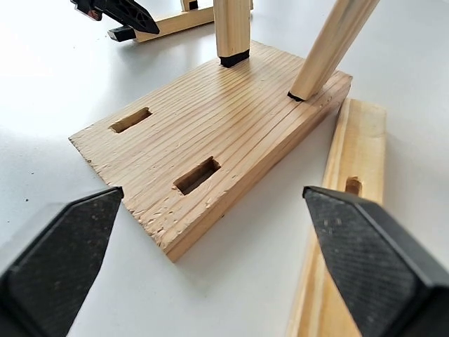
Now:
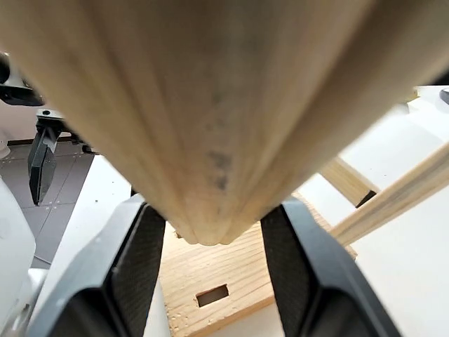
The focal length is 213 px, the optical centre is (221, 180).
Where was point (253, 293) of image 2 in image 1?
[252, 152]
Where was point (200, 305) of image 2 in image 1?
[185, 193]
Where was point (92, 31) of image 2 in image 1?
out of view
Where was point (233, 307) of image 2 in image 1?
[233, 175]
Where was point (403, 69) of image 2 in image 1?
out of view
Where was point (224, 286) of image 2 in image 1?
[210, 159]
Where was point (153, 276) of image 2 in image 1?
on the gripper
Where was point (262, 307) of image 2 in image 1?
[267, 171]
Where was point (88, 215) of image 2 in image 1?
out of view
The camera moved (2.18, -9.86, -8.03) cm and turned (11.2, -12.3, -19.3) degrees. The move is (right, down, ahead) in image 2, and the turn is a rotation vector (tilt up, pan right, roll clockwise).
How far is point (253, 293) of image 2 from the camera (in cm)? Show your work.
Same point in image 1: (252, 152)
Lens distortion: small
With the camera's turn undone = (252, 152) rotated by (-11.2, 12.3, 19.3) degrees = (301, 213)
Disparity in y = 213 - 293 = -80 px
Pixels from centre = 213 - 180 = 33 px
Depth = (focal length * move down - pixels from centre * move ahead) / disparity = (213 * (-9.86) - 33 * (-8.03)) / (-80) = (-2100.18 - (-264.99)) / (-80) = -1835.19 / (-80) = 22.9 cm
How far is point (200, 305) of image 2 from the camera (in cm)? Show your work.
Same point in image 1: (185, 193)
Lens distortion: small
With the camera's turn undone = (185, 193) rotated by (-11.2, 12.3, 19.3) degrees = (221, 229)
Disparity in y = 229 - 305 = -76 px
Pixels from centre = 229 - 180 = 49 px
Depth = (focal length * move down - pixels from centre * move ahead) / disparity = (213 * (-9.86) - 49 * (-8.03)) / (-76) = (-2100.18 - (-393.47)) / (-76) = -1706.71 / (-76) = 22.5 cm
